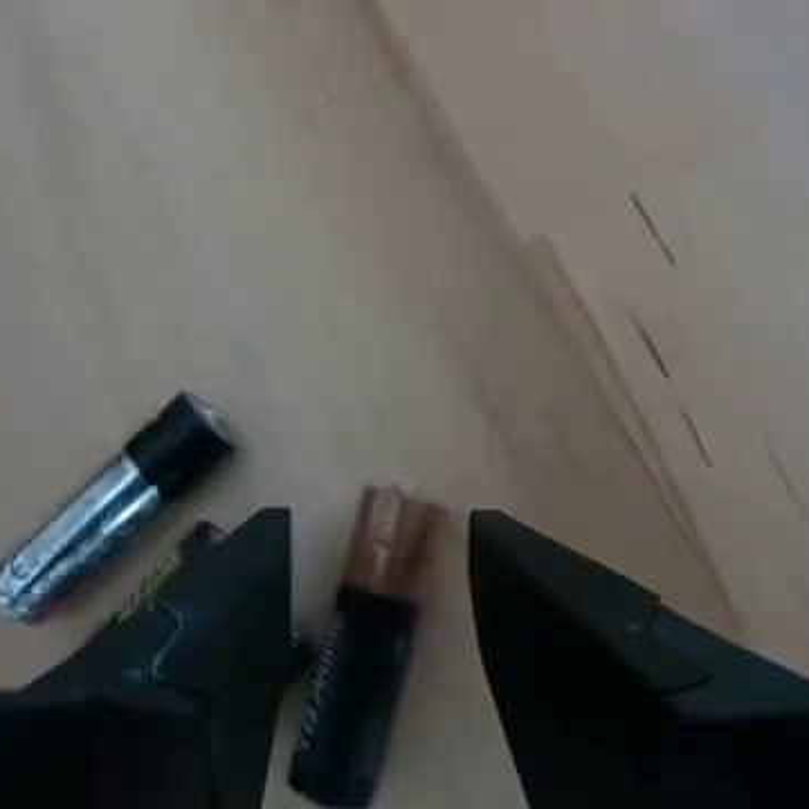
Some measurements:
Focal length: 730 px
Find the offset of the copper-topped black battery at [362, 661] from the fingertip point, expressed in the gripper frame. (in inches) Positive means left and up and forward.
0.1, -0.8, -0.2
